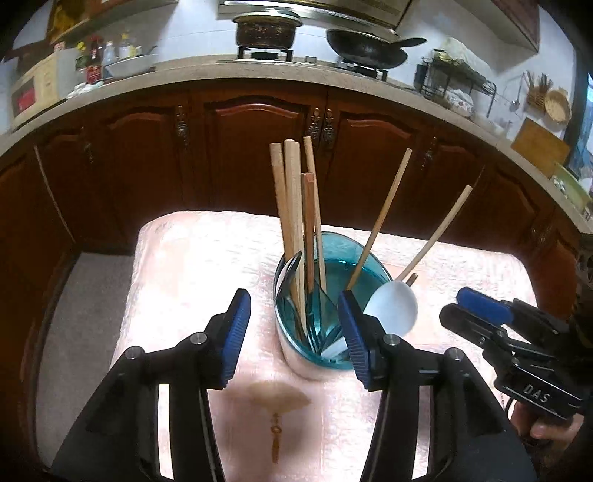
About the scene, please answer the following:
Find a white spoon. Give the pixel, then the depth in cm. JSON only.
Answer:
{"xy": [390, 305], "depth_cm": 18.4}

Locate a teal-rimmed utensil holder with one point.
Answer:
(335, 296)

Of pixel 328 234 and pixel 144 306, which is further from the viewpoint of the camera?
pixel 144 306

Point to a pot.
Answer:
(265, 31)

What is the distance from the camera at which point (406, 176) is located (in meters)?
0.77

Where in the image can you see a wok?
[366,51]

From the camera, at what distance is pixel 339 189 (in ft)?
2.60

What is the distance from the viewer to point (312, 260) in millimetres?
205

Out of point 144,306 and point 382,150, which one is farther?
point 382,150

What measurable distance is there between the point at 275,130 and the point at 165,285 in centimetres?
53.1

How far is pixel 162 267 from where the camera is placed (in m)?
0.29

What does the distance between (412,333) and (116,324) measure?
101.7 cm

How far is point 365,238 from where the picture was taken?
351 mm

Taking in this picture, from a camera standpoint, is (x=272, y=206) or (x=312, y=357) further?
(x=272, y=206)

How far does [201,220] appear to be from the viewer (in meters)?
0.34

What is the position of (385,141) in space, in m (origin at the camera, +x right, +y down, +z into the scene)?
(0.307, -0.337, 0.667)

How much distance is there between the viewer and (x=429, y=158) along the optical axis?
71.5cm

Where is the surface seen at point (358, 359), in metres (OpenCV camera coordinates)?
(0.026, 0.046, 0.079)

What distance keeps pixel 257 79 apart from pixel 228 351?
63.7cm

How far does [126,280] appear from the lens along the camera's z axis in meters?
0.84

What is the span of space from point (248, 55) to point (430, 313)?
963 millimetres

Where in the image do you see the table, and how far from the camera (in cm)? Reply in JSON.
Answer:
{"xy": [193, 267], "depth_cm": 30.1}
